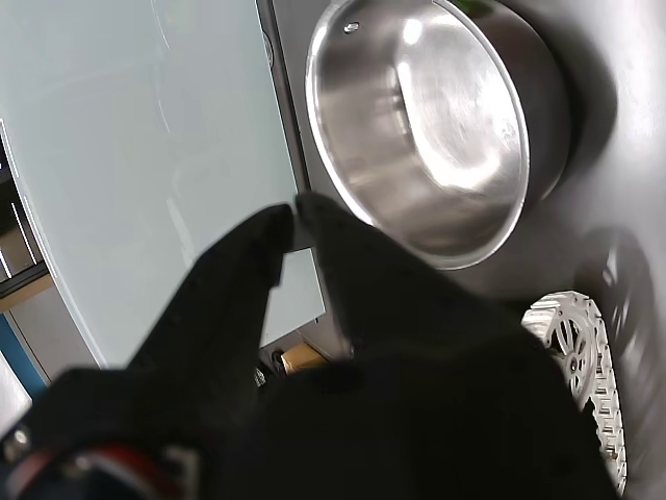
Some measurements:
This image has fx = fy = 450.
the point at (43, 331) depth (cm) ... 274.2
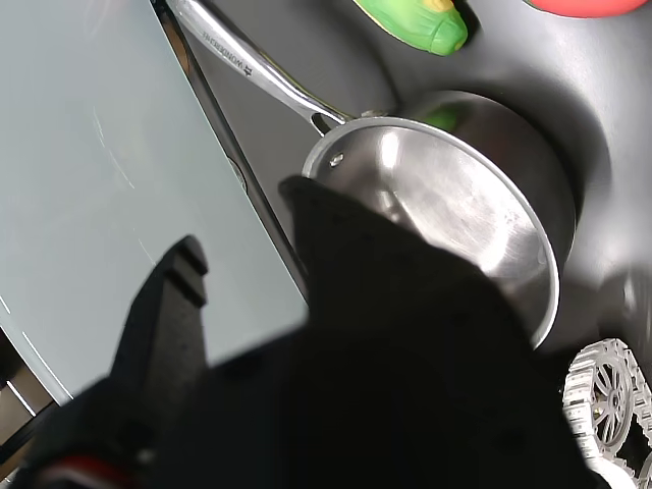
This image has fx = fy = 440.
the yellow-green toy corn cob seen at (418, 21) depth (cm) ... 24.9
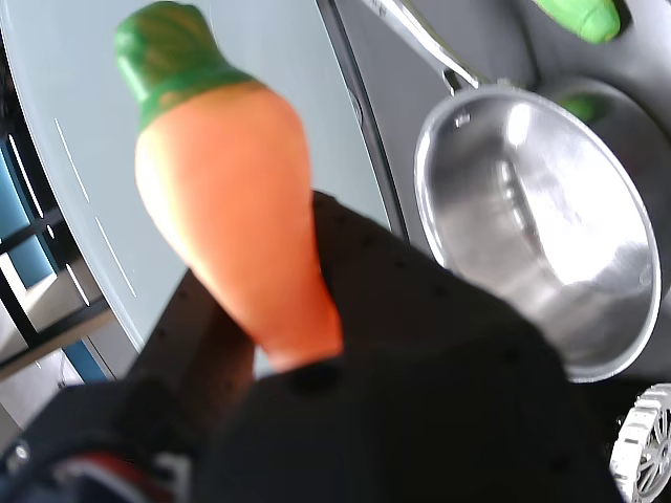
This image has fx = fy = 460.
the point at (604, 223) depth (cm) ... 29.9
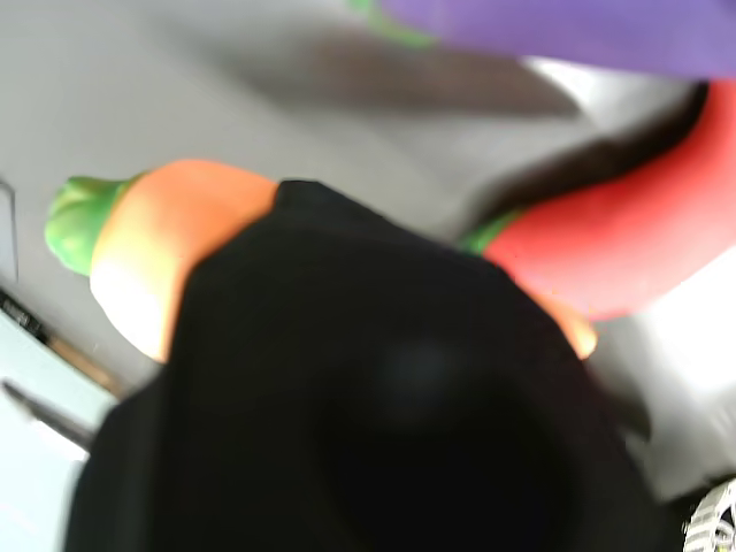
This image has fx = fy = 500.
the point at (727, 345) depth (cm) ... 17.2
